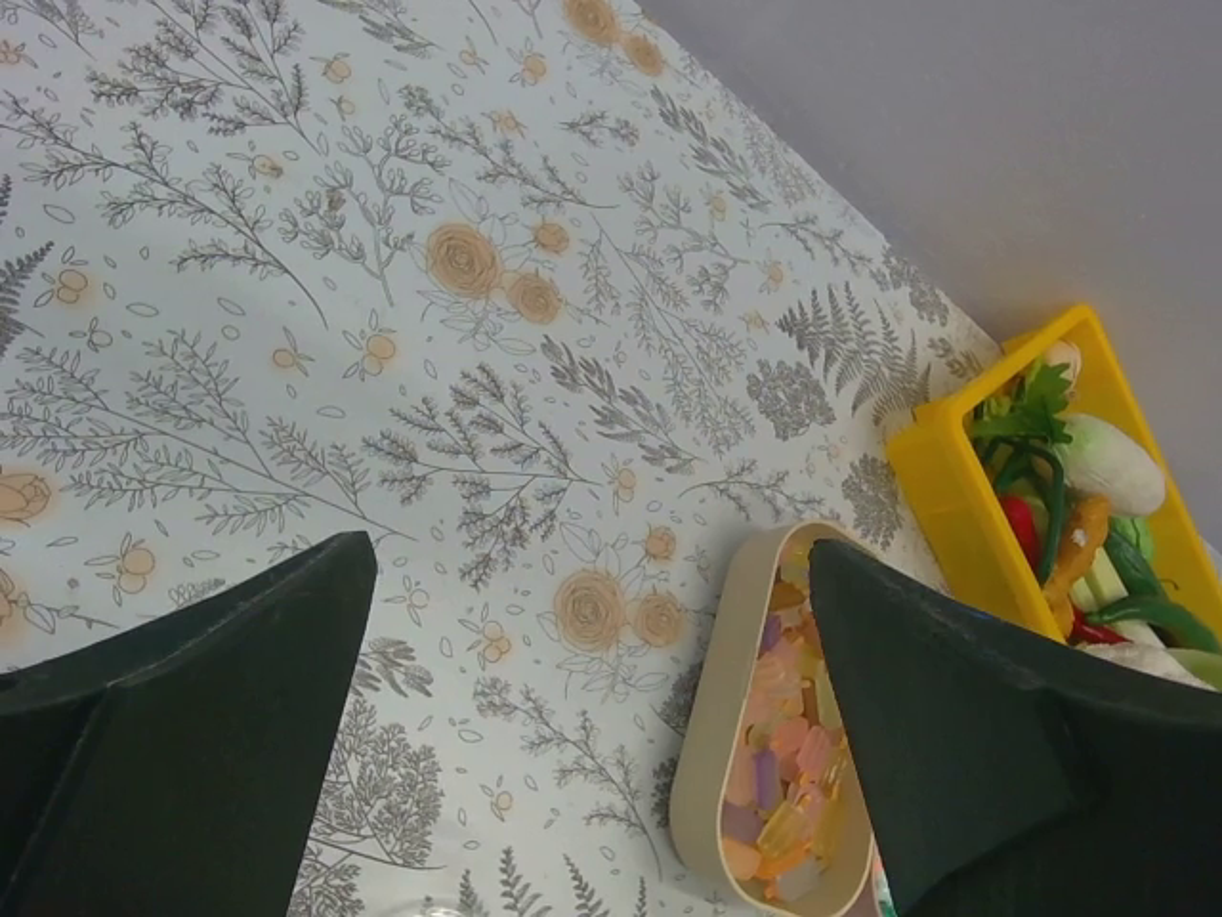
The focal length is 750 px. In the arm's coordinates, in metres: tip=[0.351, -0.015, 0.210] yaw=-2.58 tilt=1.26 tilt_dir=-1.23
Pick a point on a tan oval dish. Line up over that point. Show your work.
Tan oval dish: pixel (715, 725)
Spot straight below the gripper: (338, 632)
Error right in the image ≈ 0.169 m
Error up in the image ≈ -0.037 m
Image right, in the arm's axes = (cos(yaw), sin(yaw)) = (cos(-2.58), sin(-2.58)) = (-0.846, -0.533)
Image up, in the arm's axes = (-sin(yaw), cos(yaw)) = (0.533, -0.846)
Move = error right × image right + error up × image up = 0.169 × (-0.846, -0.533) + (-0.037) × (0.533, -0.846) = (-0.163, -0.059) m
Goal = tip + move = (0.351, -0.015) + (-0.163, -0.059) = (0.188, -0.074) m
Distance to move = √((-0.163)² + (-0.059)²) = 0.173 m
Lined up before moving (within 0.02 m)? 0.173 ≥ 0.02, so no
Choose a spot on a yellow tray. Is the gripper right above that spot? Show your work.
Yellow tray: pixel (948, 491)
Spot straight below the gripper: (338, 632)
Error right in the image ≈ 0.355 m
Error up in the image ≈ 0.102 m
Image right, in the arm's axes = (cos(yaw), sin(yaw)) = (cos(-2.58), sin(-2.58)) = (-0.846, -0.533)
Image up, in the arm's axes = (-sin(yaw), cos(yaw)) = (0.533, -0.846)
Move = error right × image right + error up × image up = 0.355 × (-0.846, -0.533) + 0.102 × (0.533, -0.846) = (-0.246, -0.276) m
Goal = tip + move = (0.351, -0.015) + (-0.246, -0.276) = (0.105, -0.291) m
Distance to move = √((-0.246)² + (-0.276)²) = 0.370 m
Lined up (within 0.02 m)? 0.370 ≥ 0.02, so no
